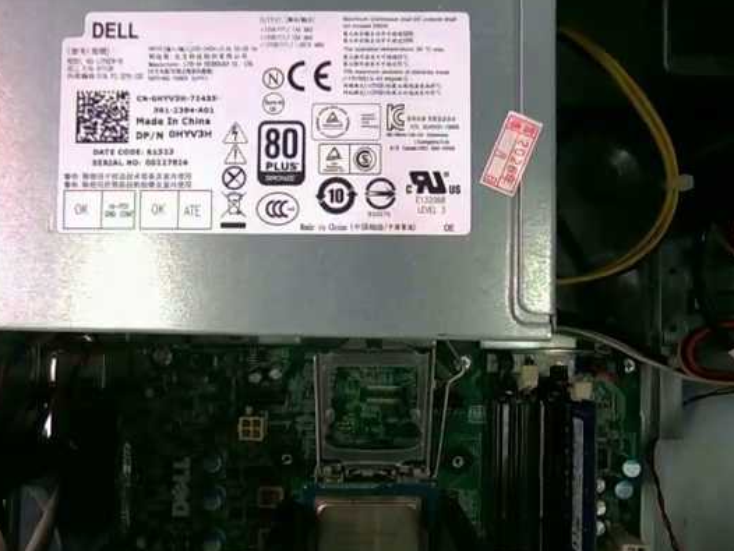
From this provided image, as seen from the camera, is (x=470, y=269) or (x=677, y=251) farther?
(x=677, y=251)

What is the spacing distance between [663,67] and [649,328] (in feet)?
0.58

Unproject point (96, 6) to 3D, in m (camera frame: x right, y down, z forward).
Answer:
(-0.052, -0.052, 0.105)

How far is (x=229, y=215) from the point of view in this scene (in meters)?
0.10

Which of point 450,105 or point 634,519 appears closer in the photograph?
point 450,105

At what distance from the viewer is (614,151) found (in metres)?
0.27

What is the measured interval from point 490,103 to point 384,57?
0.02 metres

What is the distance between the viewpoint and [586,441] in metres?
0.22

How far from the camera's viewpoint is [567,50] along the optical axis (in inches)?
7.52

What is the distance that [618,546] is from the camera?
8.75 inches

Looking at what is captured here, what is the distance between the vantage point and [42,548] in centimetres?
15.9

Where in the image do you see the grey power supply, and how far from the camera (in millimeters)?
(226, 147), 104 millimeters

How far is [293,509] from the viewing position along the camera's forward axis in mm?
142

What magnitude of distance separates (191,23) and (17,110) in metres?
0.04

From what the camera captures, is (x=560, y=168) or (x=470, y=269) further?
(x=560, y=168)

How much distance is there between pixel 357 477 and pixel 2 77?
0.633 feet

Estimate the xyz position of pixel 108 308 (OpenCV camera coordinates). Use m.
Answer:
(-0.049, 0.006, 0.101)

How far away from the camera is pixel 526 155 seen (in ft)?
0.35
